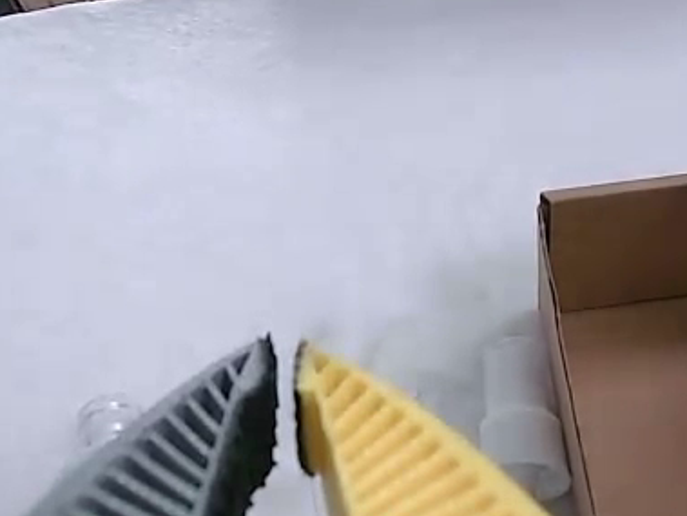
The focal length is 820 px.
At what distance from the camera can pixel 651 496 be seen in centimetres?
23.8

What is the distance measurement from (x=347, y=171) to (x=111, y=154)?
0.11 m

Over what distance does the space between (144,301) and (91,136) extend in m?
0.10

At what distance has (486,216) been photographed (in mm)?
319

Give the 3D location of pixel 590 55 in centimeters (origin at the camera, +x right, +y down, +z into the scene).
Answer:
(11.1, -9.1, 37.0)

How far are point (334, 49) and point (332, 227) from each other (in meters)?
0.11

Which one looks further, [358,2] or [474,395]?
[358,2]

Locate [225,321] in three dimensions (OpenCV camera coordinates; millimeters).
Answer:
(-43, 23, 301)

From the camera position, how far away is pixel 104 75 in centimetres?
40.2

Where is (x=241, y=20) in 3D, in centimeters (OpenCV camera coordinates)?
(-5.2, -12.2, 41.6)

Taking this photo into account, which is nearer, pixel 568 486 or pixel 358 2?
pixel 568 486

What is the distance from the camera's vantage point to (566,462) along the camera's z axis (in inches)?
8.97

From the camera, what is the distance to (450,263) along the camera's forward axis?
1.007 ft

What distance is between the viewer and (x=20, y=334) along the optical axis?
1.019ft

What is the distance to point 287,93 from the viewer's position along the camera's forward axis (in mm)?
379

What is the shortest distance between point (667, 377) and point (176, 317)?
16.9cm

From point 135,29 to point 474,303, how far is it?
24.2 cm

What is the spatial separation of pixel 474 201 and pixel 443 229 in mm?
18

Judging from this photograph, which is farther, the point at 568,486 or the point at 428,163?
the point at 428,163

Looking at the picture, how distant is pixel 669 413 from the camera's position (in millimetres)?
252

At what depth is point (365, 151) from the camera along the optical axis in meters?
0.35
